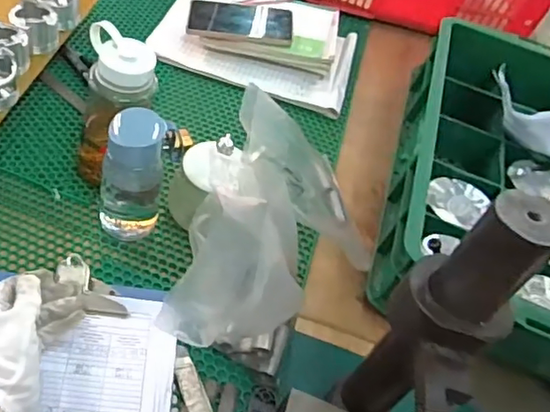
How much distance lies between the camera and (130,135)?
547 mm

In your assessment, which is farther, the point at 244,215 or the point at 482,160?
the point at 482,160

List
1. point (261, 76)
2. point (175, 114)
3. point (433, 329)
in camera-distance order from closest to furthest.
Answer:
1. point (433, 329)
2. point (175, 114)
3. point (261, 76)

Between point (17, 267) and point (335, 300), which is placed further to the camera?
point (335, 300)

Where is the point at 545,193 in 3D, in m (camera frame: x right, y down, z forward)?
(0.325, -0.018, 0.798)

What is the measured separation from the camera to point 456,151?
88.7 cm

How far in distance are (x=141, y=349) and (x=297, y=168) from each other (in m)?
0.282

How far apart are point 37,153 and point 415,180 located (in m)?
0.452

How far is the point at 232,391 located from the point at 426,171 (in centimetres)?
32.0

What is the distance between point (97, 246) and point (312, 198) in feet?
0.861

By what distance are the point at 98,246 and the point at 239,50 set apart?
432 mm

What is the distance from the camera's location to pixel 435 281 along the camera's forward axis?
41.3cm

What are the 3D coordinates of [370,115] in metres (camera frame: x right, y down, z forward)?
(0.139, -0.142, 0.917)

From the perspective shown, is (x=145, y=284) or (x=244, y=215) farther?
(x=145, y=284)

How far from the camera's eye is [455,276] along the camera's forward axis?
0.397 meters

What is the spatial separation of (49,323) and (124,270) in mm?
116

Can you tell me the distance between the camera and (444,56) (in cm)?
84.0

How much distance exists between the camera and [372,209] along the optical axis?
787 millimetres

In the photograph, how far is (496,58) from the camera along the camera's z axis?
1002 millimetres

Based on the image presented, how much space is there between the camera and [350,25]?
106.0 centimetres

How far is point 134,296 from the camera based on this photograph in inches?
22.87

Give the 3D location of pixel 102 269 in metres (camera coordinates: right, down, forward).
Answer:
(-0.189, 0.071, 0.593)

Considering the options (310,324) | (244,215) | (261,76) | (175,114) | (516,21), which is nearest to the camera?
(244,215)
